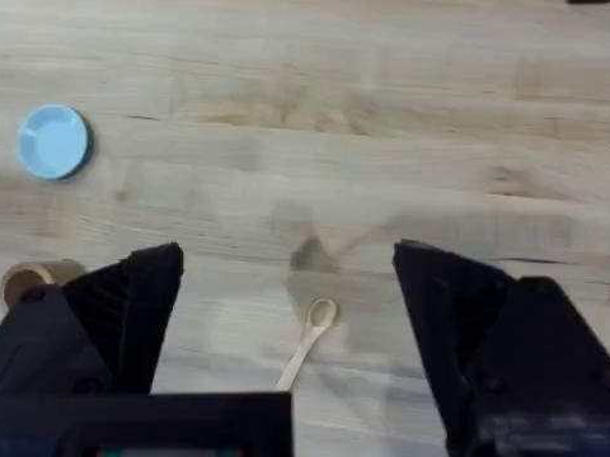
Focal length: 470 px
Give me the range from the camera to the spoon located at (305, 343).
Options: 0.451 metres | 0.732 metres | 0.171 metres | 0.278 metres
0.451 metres
Give me the range from the camera to the surface at (334, 146).
Options: 0.201 metres | 0.133 metres | 0.304 metres | 0.459 metres
0.459 metres
Give me the range from the camera to the surface at (238, 258).
Options: 0.100 metres | 0.993 metres | 0.462 metres | 0.215 metres
0.462 metres
